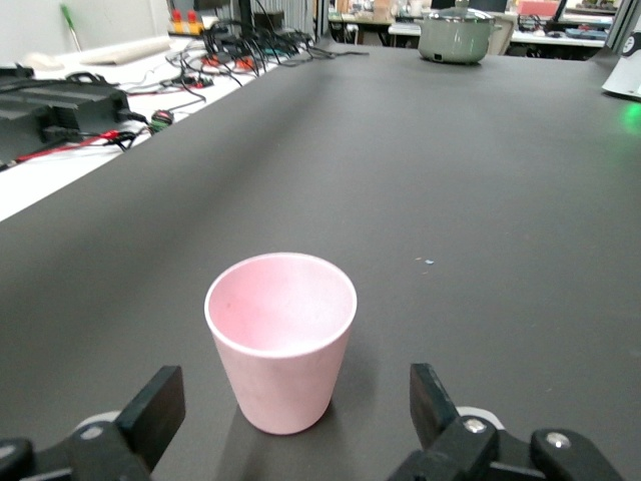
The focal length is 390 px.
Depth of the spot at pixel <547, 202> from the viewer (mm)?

approximately 479 mm

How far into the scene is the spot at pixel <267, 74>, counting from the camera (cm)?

approximately 105.9 cm

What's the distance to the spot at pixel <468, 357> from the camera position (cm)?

approximately 27.3 cm

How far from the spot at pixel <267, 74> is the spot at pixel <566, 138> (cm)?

approximately 74.7 cm

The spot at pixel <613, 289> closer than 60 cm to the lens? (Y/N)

Y

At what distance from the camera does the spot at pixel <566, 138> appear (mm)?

approximately 693 mm

